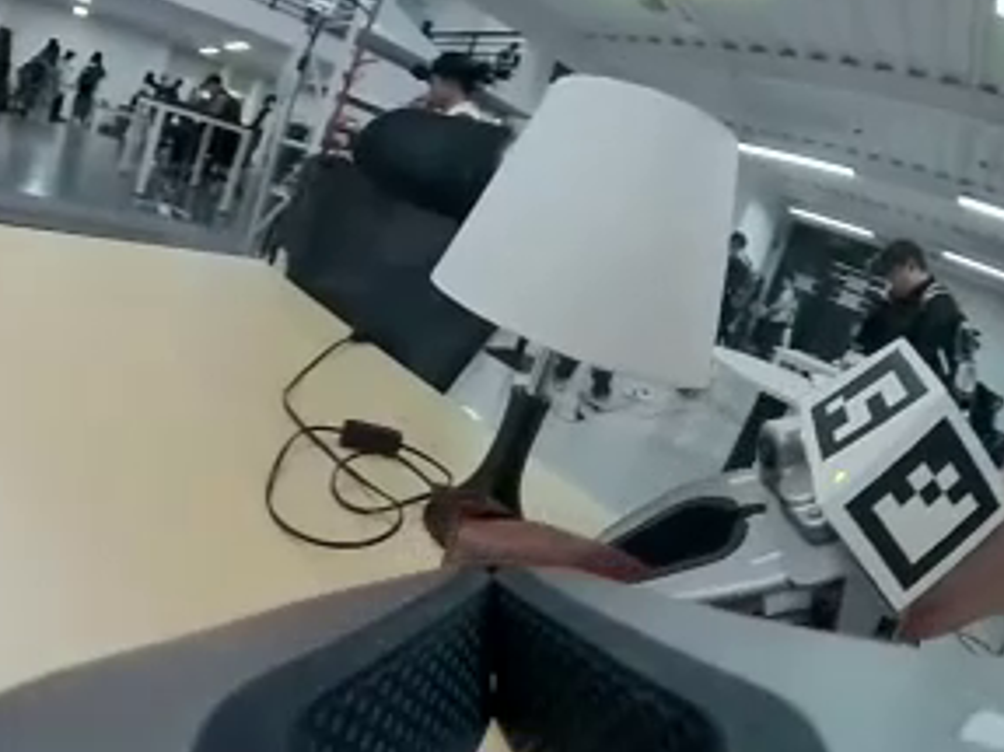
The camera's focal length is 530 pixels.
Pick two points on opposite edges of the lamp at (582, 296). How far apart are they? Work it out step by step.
Actual span ≈ 19.0 cm
Edges: (434, 275), (715, 316)
Span in pixels = √((715 - 434)² + (316 - 275)²) = 284 px
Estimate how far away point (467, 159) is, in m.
0.86
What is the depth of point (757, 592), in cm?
19.0
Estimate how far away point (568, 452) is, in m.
2.64
